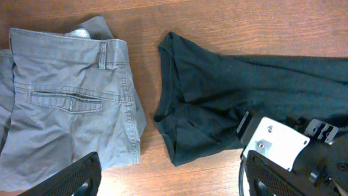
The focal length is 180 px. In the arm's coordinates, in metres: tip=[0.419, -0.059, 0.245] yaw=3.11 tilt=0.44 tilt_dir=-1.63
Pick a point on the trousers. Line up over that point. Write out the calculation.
Trousers: pixel (70, 103)
Spot straight below the gripper: (172, 114)
Offset right in the picture: about -0.173 m
Offset up in the picture: about 0.021 m
Picture right, in the arm's axes = (cos(yaw), sin(yaw)) = (cos(3.11), sin(3.11)) = (-1.000, 0.032)
Picture up, in the arm's axes = (-sin(yaw), cos(yaw)) = (-0.032, -1.000)
Move = offset right * picture right + offset up * picture up = -0.173 * (-1.000, 0.032) + 0.021 * (-0.032, -1.000) = (0.172, -0.027) m
Target = tip + move = (0.419, -0.059) + (0.172, -0.027) = (0.591, -0.086) m
Length of the move = sqrt(0.172^2 + (-0.027)^2) = 0.174 m
Lined up to begin with (within 0.02 m)? 0.174 >= 0.02, so no
